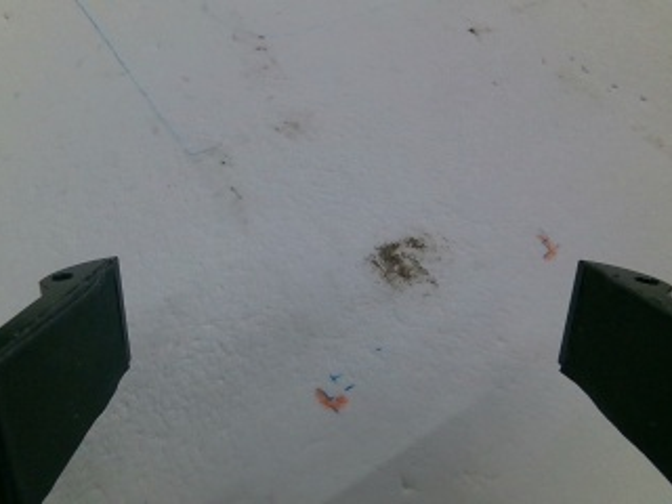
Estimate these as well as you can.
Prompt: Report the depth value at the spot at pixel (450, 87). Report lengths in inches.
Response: The camera is 8.7 inches from the spot at pixel (450, 87).

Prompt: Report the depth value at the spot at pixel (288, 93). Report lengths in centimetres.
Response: About 20.1 centimetres from the camera.

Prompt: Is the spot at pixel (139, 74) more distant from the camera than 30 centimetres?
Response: No.

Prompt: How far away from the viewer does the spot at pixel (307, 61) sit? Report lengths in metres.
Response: 0.216 metres.

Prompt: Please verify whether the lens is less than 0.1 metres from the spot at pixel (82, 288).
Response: Yes.

